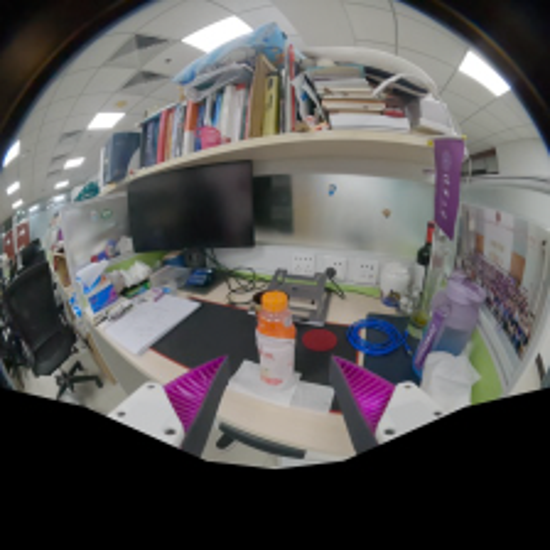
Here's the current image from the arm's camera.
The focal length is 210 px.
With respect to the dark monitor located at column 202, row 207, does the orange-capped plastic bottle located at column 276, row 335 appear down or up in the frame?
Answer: down
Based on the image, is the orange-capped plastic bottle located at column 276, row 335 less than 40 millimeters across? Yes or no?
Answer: no
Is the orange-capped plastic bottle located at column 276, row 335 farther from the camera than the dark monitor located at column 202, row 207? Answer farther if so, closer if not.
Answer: closer
